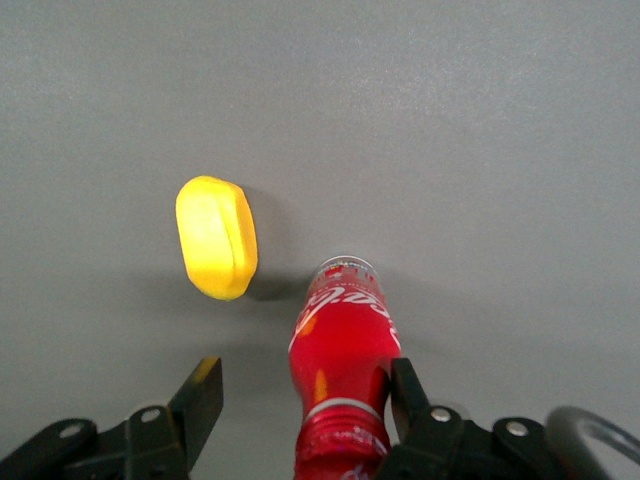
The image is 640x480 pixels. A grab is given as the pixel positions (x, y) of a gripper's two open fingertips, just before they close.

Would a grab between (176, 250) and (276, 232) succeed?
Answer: Yes

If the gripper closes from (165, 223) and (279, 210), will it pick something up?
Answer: Yes

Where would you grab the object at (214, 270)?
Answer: [[210, 166], [231, 302]]

